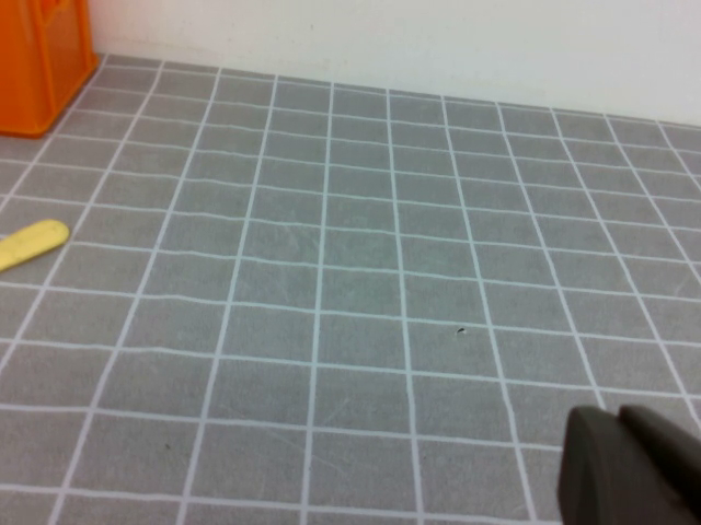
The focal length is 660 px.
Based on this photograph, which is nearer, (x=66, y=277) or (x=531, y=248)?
(x=66, y=277)

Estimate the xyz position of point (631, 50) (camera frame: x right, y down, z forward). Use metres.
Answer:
(0.263, -0.211, 0.623)

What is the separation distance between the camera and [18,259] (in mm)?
389

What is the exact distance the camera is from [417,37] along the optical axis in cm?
61.8

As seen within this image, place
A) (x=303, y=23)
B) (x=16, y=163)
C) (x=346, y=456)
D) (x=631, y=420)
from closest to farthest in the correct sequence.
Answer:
(x=631, y=420) → (x=346, y=456) → (x=16, y=163) → (x=303, y=23)

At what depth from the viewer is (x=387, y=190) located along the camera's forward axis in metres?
0.510

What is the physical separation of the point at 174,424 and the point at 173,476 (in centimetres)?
2.8

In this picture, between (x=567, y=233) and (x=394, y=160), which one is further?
(x=394, y=160)

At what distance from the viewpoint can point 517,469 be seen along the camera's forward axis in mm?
330

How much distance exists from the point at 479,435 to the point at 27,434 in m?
0.218

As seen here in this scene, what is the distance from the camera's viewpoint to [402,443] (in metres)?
0.333

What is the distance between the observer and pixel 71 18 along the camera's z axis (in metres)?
0.529

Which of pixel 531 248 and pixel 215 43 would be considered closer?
pixel 531 248

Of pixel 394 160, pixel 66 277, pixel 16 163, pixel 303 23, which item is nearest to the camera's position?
pixel 66 277

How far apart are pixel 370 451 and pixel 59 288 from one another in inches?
7.94

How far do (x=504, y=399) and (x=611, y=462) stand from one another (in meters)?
0.275

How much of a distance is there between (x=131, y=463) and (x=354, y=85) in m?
0.443

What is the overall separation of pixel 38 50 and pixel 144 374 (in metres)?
0.270

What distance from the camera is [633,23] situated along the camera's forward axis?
0.607 metres

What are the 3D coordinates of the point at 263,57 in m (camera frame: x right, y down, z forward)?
(-0.080, -0.208, 0.631)

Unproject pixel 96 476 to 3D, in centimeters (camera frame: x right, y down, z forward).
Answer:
(-11.3, 8.9, 30.0)

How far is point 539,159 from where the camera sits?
0.577 m

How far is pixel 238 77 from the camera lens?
2.049ft
